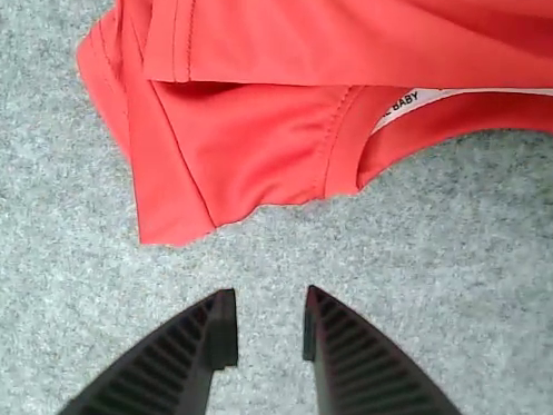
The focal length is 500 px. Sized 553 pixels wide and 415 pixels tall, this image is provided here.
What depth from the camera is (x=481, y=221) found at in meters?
0.24

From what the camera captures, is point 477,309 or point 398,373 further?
point 477,309

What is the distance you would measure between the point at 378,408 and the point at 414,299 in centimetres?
16.5

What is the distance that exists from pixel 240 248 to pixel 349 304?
61 mm

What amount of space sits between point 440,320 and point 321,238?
0.231ft

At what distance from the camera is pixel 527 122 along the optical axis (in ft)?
0.71

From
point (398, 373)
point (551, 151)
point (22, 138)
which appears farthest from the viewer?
point (22, 138)

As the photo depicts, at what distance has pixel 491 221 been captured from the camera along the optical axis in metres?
0.24

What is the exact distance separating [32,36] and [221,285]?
0.15 m

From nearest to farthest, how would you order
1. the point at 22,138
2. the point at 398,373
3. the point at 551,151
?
the point at 398,373 < the point at 551,151 < the point at 22,138

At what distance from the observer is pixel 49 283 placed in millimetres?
264

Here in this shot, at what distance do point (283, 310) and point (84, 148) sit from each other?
12.9 cm

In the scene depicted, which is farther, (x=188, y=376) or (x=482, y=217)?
(x=482, y=217)

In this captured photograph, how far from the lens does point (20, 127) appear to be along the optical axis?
9.88 inches

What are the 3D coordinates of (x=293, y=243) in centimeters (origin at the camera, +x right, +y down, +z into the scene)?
(0.8, 1.8, 24.6)

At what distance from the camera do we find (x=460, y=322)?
9.63 inches

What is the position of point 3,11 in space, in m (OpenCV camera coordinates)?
(-0.131, -0.094, 0.242)

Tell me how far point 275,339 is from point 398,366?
0.534ft

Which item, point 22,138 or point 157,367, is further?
point 22,138

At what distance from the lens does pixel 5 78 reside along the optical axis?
9.75 inches

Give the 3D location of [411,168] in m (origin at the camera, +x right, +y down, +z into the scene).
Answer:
(0.062, -0.018, 0.235)

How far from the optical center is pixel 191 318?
4.67 inches

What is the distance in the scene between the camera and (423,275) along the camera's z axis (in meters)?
0.24
